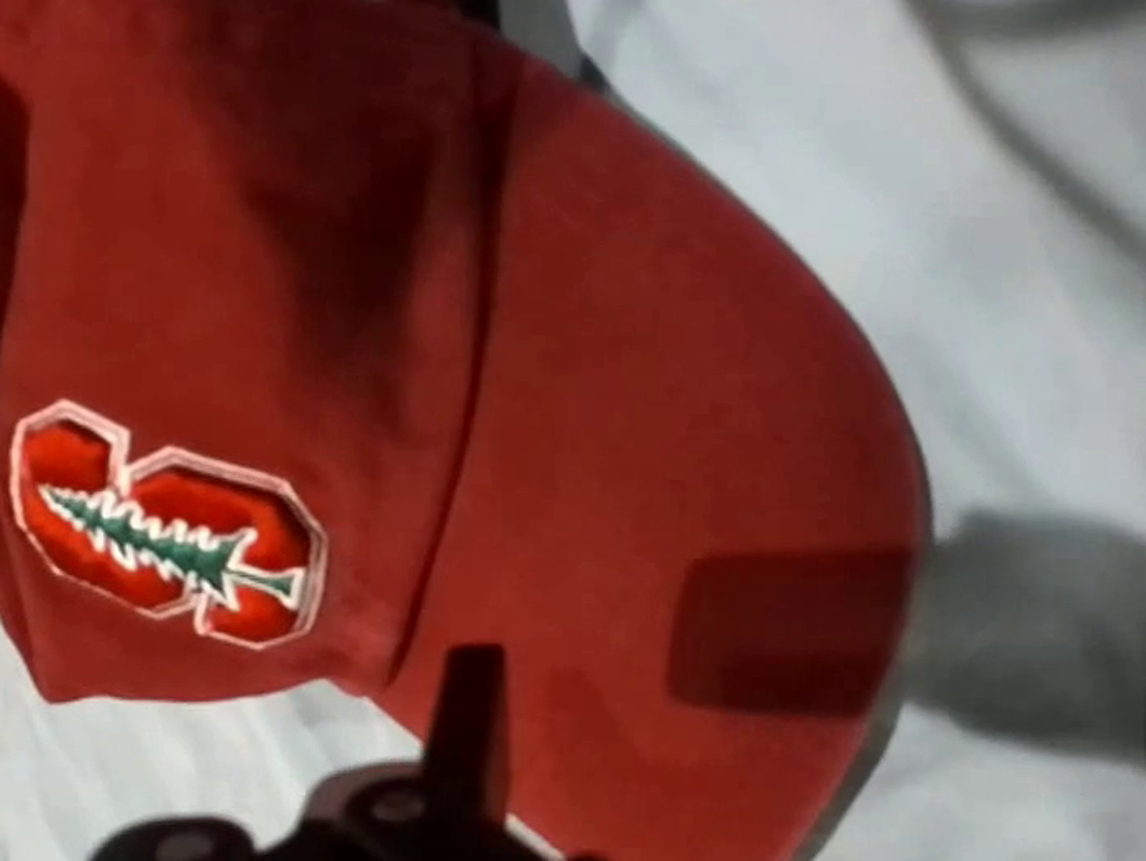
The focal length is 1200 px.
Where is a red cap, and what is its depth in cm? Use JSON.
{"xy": [385, 385], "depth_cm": 18.7}
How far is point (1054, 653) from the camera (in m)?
0.165
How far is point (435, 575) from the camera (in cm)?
20.0
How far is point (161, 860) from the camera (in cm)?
10.4
